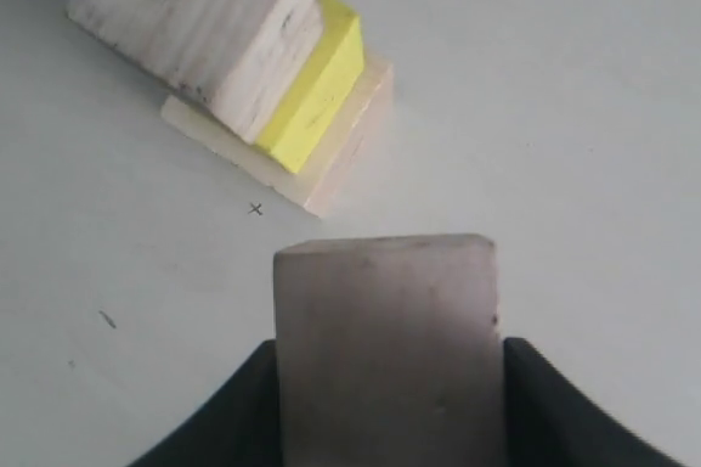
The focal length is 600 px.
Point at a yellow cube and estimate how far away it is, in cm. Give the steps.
Position in the image: (324, 82)
Opposite edges: (285, 167), (348, 8)
Apparent size = sqrt((348 - 285)^2 + (167 - 8)^2) = 171 px
True size ≈ 7.0 cm
Distance = focal length * true size / apparent size = 600 * 7.0 / 171 = 24.6 cm
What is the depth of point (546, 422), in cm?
8.5
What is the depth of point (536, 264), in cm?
35.4
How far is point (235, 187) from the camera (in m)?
0.36
